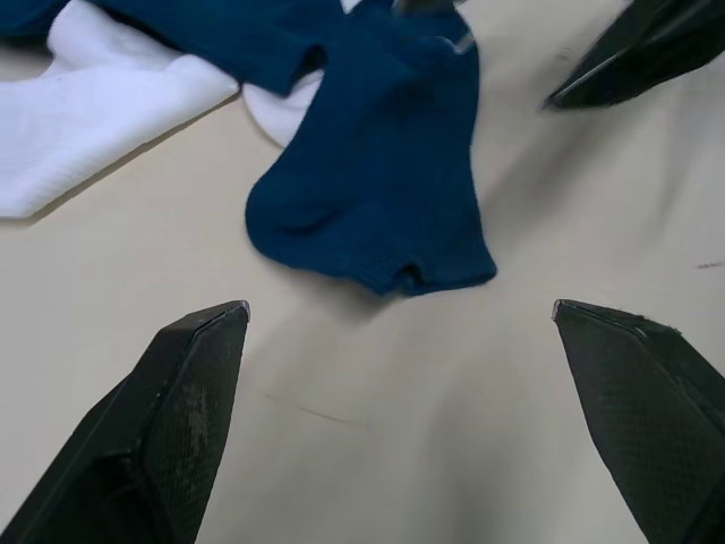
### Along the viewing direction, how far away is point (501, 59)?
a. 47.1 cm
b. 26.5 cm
b

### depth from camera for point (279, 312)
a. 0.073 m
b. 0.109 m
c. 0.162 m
c

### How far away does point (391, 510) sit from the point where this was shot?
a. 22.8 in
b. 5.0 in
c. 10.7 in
b

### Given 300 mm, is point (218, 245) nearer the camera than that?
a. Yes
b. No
a

